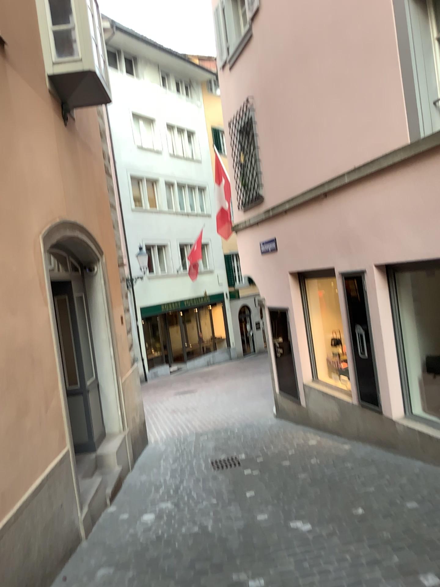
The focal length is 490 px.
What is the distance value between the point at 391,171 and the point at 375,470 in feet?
9.70

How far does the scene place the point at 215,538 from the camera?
3.93m

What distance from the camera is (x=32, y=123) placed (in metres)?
4.24

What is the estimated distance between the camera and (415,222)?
4.63 m

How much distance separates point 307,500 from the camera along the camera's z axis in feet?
14.7

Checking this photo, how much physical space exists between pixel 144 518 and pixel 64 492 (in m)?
0.91

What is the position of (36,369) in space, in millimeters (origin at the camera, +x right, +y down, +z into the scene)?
(-1385, 582, 3674)

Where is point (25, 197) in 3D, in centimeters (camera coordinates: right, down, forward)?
(-157, -76, 391)

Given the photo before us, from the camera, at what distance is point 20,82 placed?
4.10 metres

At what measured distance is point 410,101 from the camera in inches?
178

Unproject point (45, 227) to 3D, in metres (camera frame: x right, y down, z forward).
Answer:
(-1.59, -0.59, 4.43)

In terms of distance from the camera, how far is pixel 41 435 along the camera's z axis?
363 centimetres

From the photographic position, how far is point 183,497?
196 inches

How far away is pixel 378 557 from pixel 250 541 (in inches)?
40.1

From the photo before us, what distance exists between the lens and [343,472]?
4.98 meters

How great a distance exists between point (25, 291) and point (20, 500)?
145cm
